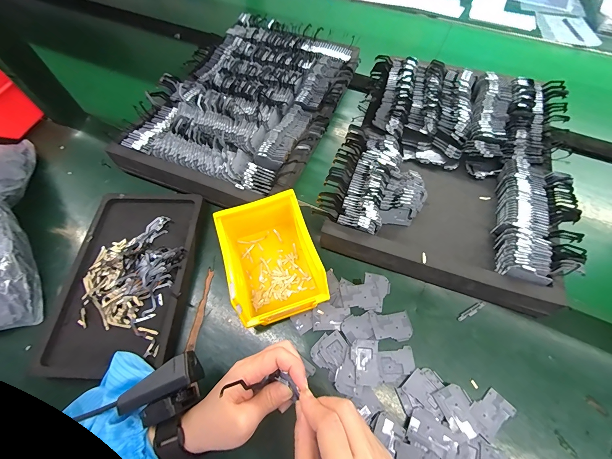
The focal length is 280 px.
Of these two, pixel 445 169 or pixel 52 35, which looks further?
pixel 52 35

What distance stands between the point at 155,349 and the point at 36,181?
374 millimetres

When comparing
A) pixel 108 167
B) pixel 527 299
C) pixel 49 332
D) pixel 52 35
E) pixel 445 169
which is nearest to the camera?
pixel 527 299

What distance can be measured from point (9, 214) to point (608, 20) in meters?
1.168

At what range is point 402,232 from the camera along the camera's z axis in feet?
1.244

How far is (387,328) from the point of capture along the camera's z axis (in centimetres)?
34.0

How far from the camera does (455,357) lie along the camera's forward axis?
1.073 ft

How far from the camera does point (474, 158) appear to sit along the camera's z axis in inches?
17.37

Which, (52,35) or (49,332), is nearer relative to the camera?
(49,332)

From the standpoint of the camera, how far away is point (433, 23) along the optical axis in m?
0.661

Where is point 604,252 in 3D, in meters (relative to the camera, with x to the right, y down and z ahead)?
(0.410, 0.031, 0.380)

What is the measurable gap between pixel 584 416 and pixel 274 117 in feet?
1.791

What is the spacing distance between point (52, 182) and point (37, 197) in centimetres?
3.3

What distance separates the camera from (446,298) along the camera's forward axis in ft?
1.166

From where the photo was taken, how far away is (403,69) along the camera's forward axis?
1.613 ft

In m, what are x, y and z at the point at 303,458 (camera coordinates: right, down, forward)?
(-0.002, 0.173, 0.210)

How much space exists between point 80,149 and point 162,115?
177mm

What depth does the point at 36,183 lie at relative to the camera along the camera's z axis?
460 mm

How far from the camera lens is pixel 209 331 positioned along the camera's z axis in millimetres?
349

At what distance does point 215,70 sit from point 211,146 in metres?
0.193

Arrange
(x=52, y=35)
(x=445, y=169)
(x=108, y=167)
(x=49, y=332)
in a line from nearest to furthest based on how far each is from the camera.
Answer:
1. (x=49, y=332)
2. (x=445, y=169)
3. (x=108, y=167)
4. (x=52, y=35)

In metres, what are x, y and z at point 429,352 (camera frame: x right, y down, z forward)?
(0.146, 0.145, 0.328)

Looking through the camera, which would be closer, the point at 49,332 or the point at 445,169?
the point at 49,332
